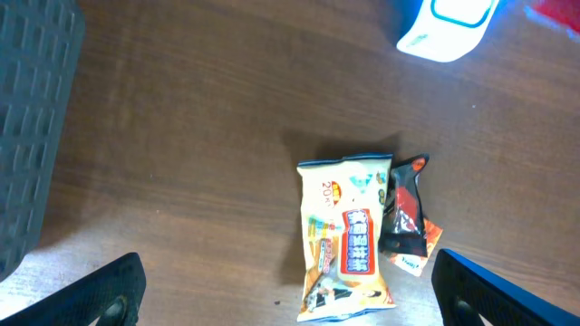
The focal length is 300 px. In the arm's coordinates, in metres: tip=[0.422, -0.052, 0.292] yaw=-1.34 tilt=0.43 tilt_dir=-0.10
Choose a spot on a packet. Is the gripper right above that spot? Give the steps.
Packet: pixel (347, 293)
Where the gripper would land: (256, 178)
Gap right in the picture ~ 0.110 m
Gap up in the picture ~ -0.139 m
Picture right, in the arm's axes = (cos(yaw), sin(yaw)) = (cos(-1.34), sin(-1.34)) = (0.229, -0.973)
Picture up, in the arm's axes = (-sin(yaw), cos(yaw)) = (0.973, 0.229)
Move = gap right * picture right + gap up * picture up = 0.110 * (0.229, -0.973) + (-0.139) * (0.973, 0.229) = (-0.110, -0.139) m
Target = tip + move = (0.422, -0.052) + (-0.110, -0.139) = (0.312, -0.191) m
Distance to move = sqrt((-0.110)**2 + (-0.139)**2) = 0.177 m
Lined up (within 0.02 m)? 0.177 >= 0.02, so no
